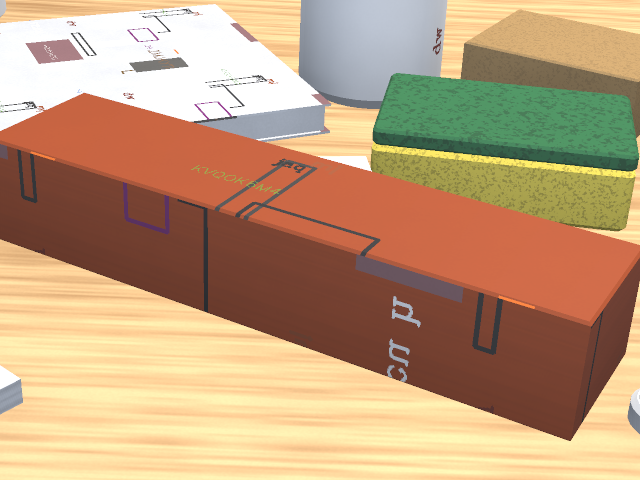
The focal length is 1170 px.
Relative to the spot at (585, 466), how far back does the sponge near (512, 146) sit?
Answer: 10 centimeters.
Taking depth into account, what's the distance between the sponge near (512, 146) and the spot at (365, 209)?
Answer: 9 centimeters.
The spot at (163, 63) is how far from the camera?
Answer: 50 centimeters.
From the spot at (585, 466), how far is the spot at (34, 465)?
Answer: 14 centimeters.
How far off is the spot at (299, 214) from whoever took this picture?
Answer: 33 centimeters.
please estimate depth for the spot at (34, 465)
Answer: 29 centimeters.
